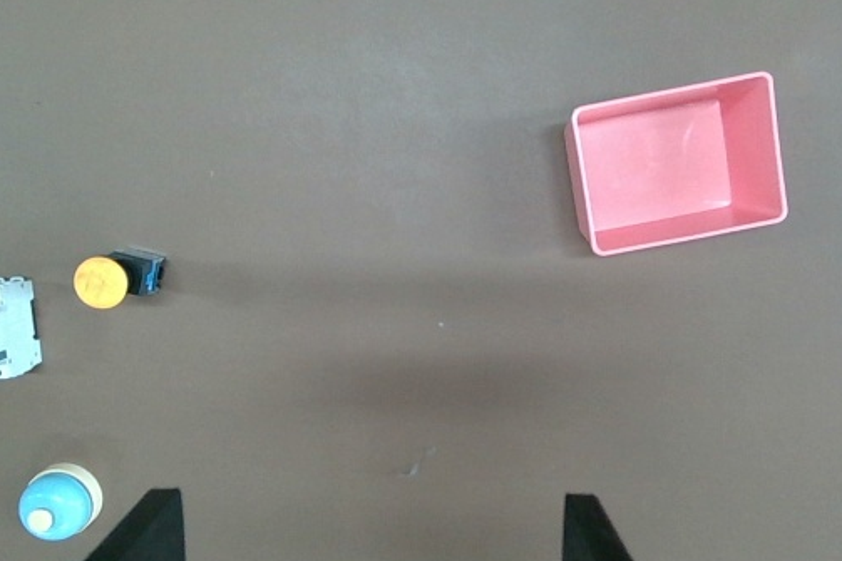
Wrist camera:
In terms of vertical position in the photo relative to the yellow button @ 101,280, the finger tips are further down.
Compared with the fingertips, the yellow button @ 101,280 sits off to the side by 22.3 cm left.
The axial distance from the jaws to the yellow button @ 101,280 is 31.7 cm.
